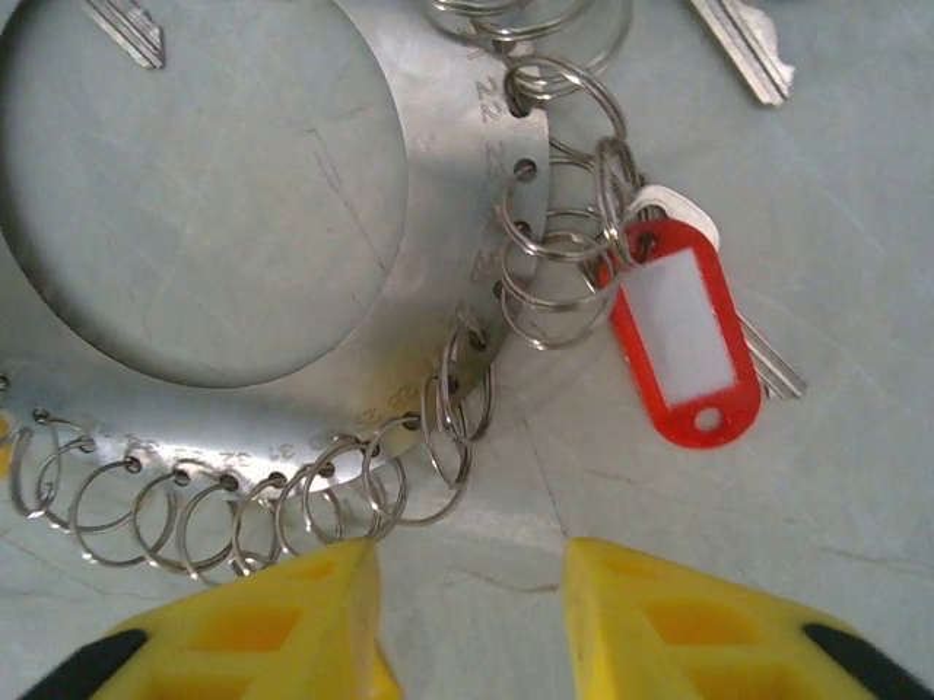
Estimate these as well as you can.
Q: For the silver key at (137, 25) to have a larger x coordinate than the red tag at (676, 321), which way must the x-axis increase across the image: right or left?
A: left
B: right
A: A
Q: Sweeping across the picture rightward, which of the red tag at (676, 321) or the silver key at (137, 25) gets touched last?
A: the silver key
B: the red tag
A: B
